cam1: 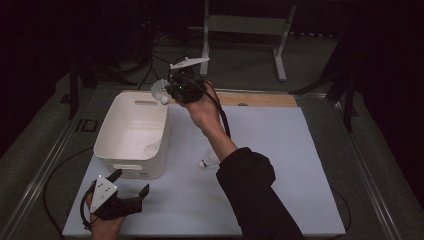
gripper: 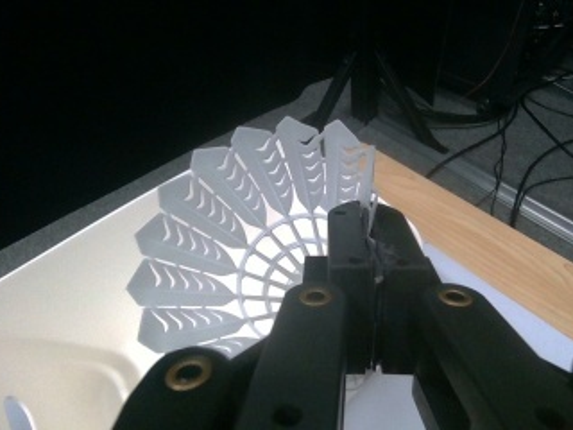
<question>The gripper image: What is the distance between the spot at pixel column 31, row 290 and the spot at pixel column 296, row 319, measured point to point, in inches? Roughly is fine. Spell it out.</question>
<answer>eleven inches</answer>
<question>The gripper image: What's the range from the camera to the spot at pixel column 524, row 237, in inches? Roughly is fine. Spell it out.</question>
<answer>seventeen inches</answer>
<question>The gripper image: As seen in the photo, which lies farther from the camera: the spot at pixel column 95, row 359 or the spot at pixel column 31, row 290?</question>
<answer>the spot at pixel column 95, row 359</answer>
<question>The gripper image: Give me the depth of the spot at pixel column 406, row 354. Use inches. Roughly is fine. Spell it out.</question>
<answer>three inches</answer>
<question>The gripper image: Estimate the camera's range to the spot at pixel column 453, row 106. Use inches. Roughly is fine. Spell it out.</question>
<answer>sixty inches</answer>
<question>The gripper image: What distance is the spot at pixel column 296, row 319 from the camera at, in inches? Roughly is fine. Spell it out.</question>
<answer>three inches</answer>
